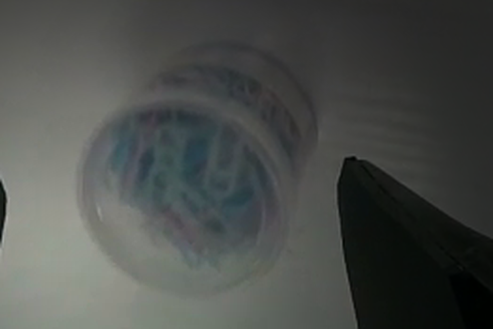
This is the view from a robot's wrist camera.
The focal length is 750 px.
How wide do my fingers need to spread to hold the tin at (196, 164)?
5.9 cm
